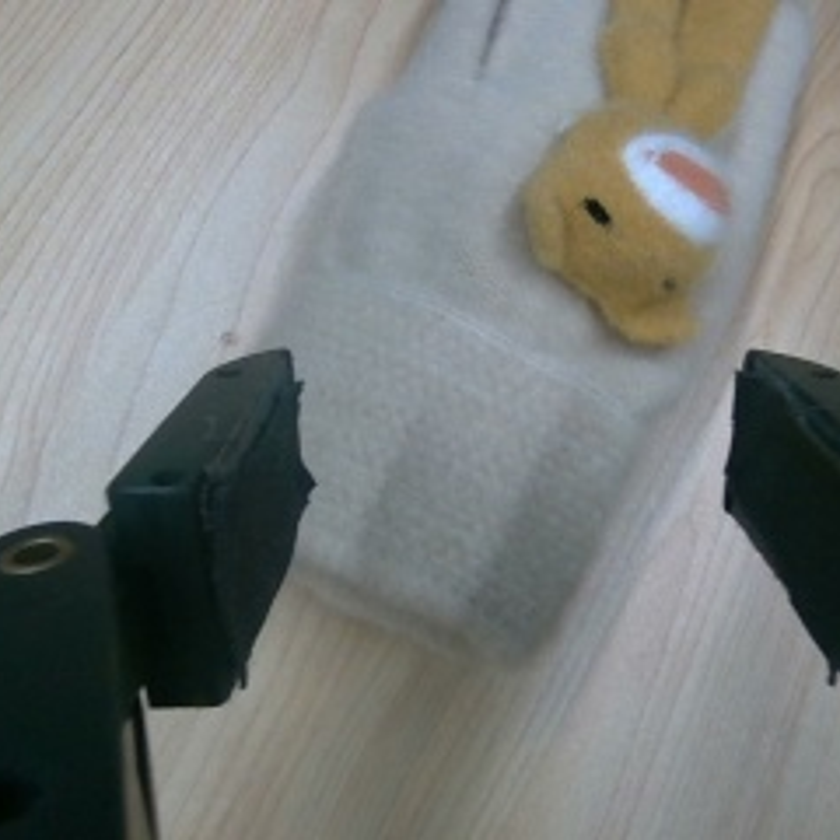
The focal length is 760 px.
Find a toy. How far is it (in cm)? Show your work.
Location: (628, 201)
Edge pixels: (568, 132), (722, 177)
Span in the image = √((722 − 568)² + (177 − 132)²) = 160 px
Actual span ≈ 3.0 cm
Depth = focal length × actual span ÷ span in the image = 760 × 3.0 ÷ 160 = 14.2 cm
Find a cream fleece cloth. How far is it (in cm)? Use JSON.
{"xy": [484, 411], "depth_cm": 15.0}
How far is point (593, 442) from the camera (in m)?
0.153
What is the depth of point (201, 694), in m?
0.077
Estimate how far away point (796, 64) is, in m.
0.203
